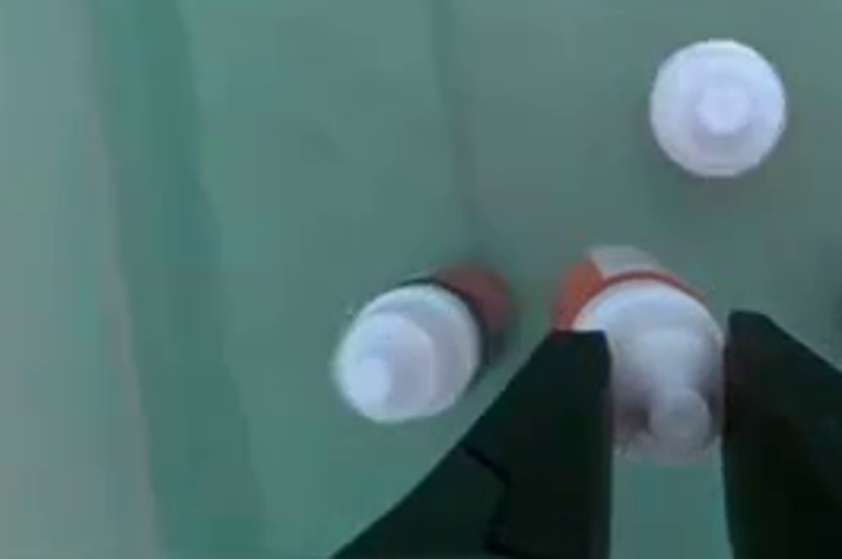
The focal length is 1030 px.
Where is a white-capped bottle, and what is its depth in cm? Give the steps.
Location: (417, 344)
Edge pixels: (381, 296), (468, 384)
Span in the image = sqrt((468 - 381)^2 + (384 - 296)^2) = 124 px
True span ≈ 1.6 cm
Distance = focal length * true span / span in the image = 1030 * 1.6 / 124 = 13.3 cm
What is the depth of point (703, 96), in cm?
13.0
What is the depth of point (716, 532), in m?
0.16
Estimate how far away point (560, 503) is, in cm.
6.6
